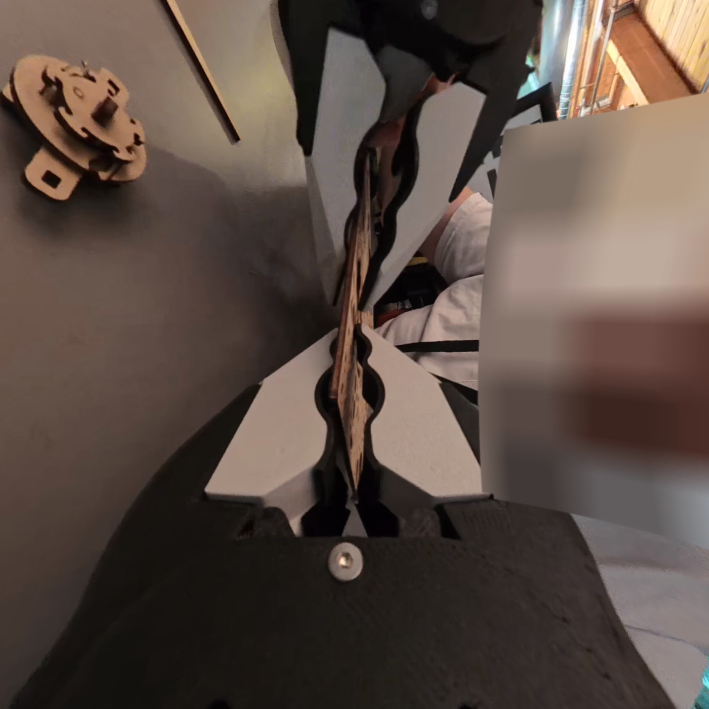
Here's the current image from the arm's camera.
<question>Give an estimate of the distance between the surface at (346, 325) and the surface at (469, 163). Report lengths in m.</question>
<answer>0.090</answer>
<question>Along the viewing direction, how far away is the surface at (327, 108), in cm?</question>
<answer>11.6</answer>
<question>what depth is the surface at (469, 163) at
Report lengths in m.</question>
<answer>0.129</answer>
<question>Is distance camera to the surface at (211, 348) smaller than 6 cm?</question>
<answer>no</answer>
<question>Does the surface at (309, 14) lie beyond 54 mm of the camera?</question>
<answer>yes</answer>
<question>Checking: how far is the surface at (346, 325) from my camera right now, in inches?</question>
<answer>4.5</answer>
